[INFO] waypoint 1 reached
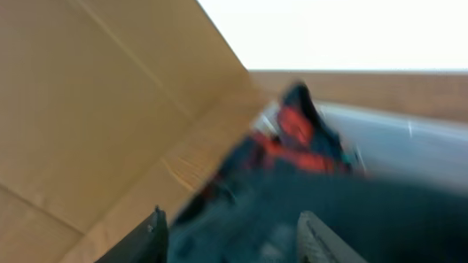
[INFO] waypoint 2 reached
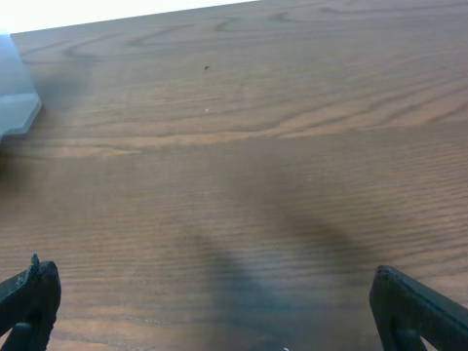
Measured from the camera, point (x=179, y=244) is 25.0 cm away.
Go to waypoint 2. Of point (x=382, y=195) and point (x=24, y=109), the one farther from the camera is point (x=24, y=109).
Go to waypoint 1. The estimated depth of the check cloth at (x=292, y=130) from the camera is 26.5 cm.
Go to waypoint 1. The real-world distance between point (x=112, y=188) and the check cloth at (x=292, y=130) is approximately 57.2 cm.
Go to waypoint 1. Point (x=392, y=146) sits 22.2 cm from the camera.
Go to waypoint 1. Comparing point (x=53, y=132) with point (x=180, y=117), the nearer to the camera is point (x=53, y=132).
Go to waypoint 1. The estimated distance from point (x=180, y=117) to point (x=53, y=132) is 28.7 cm.
